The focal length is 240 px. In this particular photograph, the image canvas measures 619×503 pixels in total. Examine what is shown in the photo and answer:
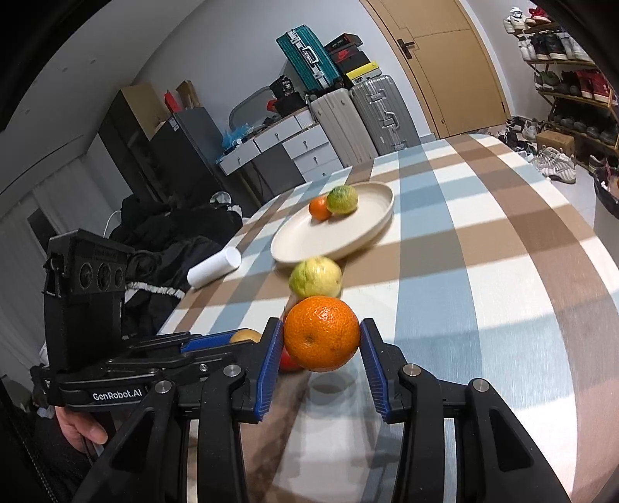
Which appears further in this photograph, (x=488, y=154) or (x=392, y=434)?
(x=488, y=154)

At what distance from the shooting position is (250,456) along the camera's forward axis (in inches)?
5.24

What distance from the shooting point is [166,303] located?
0.716 meters

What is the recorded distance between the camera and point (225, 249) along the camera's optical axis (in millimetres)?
442

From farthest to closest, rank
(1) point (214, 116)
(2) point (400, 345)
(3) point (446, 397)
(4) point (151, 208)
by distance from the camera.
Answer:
(1) point (214, 116)
(4) point (151, 208)
(2) point (400, 345)
(3) point (446, 397)

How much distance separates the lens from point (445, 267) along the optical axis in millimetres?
207

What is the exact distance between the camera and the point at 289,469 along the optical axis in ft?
0.411

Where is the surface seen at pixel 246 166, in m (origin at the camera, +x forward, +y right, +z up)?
(2.325, -0.806, 1.102)

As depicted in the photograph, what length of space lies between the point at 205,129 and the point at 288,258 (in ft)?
8.373

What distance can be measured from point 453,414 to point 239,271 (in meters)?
0.430

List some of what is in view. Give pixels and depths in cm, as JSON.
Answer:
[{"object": "tabletop", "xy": [483, 271], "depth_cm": 17.8}]

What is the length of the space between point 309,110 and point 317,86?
0.222m

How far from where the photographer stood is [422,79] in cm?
173.9

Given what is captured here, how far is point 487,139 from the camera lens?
383 mm

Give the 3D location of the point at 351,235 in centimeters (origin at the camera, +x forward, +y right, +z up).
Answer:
(33.5, 4.4, 4.6)

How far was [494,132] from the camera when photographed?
5.286 feet

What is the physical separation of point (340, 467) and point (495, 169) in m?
0.429

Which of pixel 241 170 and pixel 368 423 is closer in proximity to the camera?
pixel 368 423
